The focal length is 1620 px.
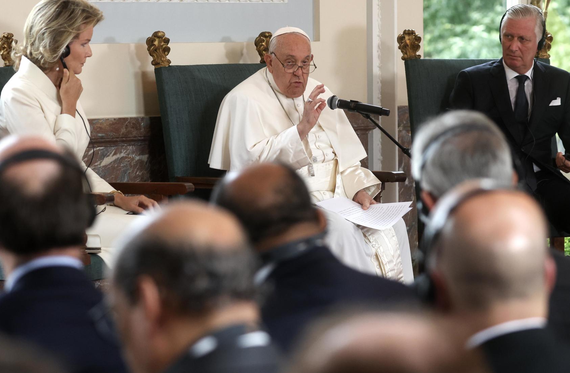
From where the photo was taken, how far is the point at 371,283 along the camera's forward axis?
377 cm

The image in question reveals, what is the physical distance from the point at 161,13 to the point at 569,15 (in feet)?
15.3

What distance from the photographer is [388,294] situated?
3753 millimetres

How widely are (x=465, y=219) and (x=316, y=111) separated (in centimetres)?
560

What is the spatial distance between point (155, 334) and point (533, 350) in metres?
0.54

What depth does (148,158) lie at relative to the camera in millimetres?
9576

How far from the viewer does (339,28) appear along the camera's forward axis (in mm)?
10514

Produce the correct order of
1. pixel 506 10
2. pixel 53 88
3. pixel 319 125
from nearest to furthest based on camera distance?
pixel 53 88
pixel 319 125
pixel 506 10

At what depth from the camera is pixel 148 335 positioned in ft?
7.66

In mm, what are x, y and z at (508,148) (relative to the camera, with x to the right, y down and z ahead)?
(560, -96, 4075)

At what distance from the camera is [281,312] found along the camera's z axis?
11.8ft

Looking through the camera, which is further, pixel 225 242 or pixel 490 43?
pixel 490 43

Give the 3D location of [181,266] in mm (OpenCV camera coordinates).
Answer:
(-151, 116, 2365)

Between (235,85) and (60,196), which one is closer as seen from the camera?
(60,196)

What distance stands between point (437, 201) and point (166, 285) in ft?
5.46

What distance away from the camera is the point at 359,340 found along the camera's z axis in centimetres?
142

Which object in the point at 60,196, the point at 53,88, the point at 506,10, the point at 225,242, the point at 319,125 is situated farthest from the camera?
the point at 506,10

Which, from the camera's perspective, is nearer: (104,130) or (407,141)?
(104,130)

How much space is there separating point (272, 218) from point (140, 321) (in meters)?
1.36

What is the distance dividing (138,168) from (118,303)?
7071 millimetres

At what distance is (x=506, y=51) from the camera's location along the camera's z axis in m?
9.55

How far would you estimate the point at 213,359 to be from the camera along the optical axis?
2.17m

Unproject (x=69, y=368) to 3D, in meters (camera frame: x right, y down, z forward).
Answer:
(-0.39, 0.33, 2.90)
